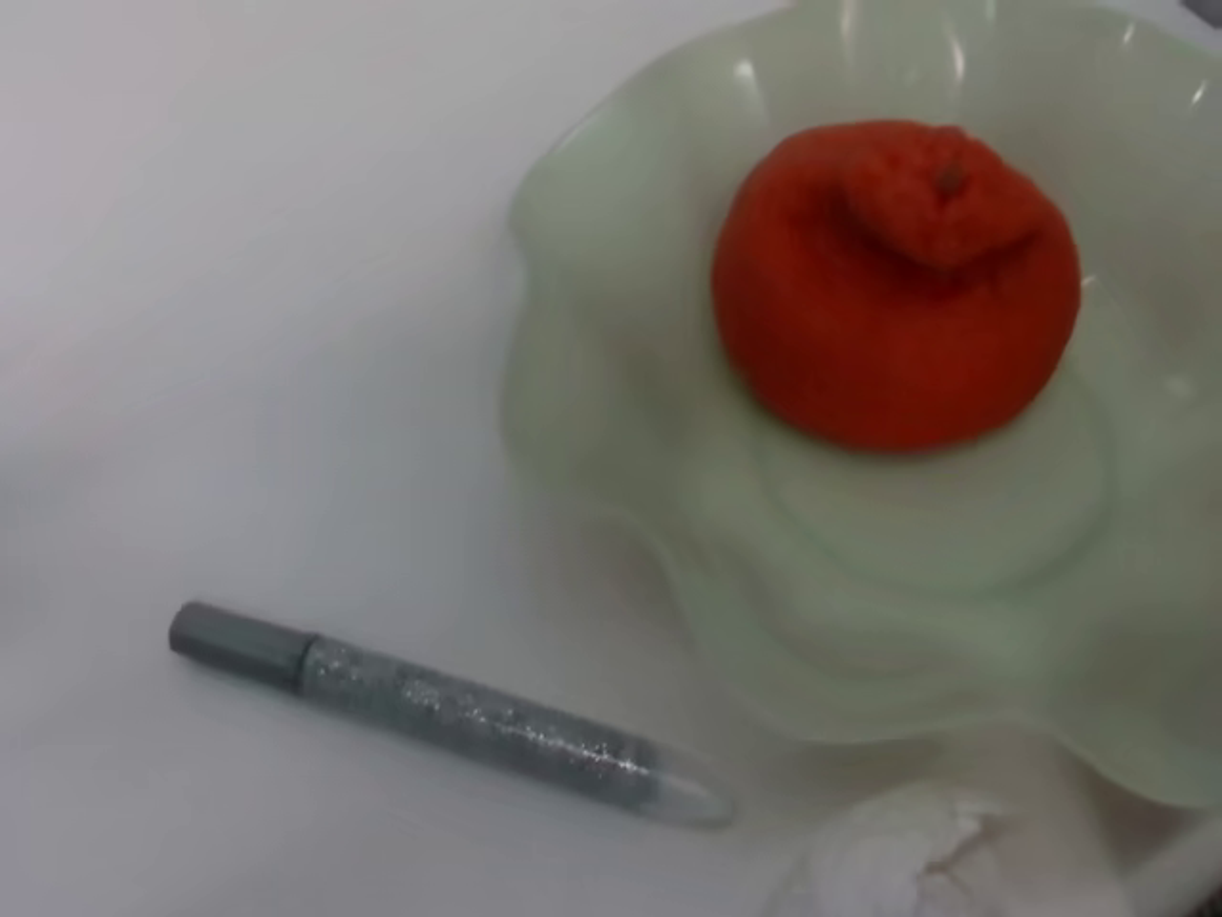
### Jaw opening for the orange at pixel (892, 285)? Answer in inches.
roughly 3.4 in

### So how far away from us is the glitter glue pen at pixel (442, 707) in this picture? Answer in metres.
roughly 0.246 m

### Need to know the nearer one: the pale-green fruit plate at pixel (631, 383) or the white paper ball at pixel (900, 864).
the white paper ball

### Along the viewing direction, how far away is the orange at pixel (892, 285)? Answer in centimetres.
roughly 26.0 cm

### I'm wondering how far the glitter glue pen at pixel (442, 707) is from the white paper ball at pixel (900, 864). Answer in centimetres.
roughly 10.0 cm

